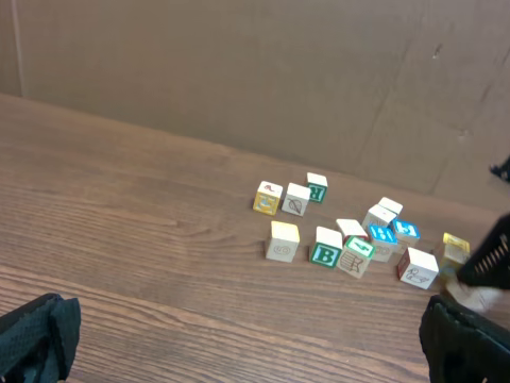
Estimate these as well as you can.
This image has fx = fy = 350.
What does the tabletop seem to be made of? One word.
Wood
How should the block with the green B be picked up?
Grip it gently by two opposite sides, taking care not to knock the blocks beside it.
If we only count the gripper's forward direction, how far is the point near 455,248 from the fingertips? No need to be exact.
About 11 in.
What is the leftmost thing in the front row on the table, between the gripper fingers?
a pale yellowish block
Is the point near 455,248 right of the gripper or left of it?
Right.
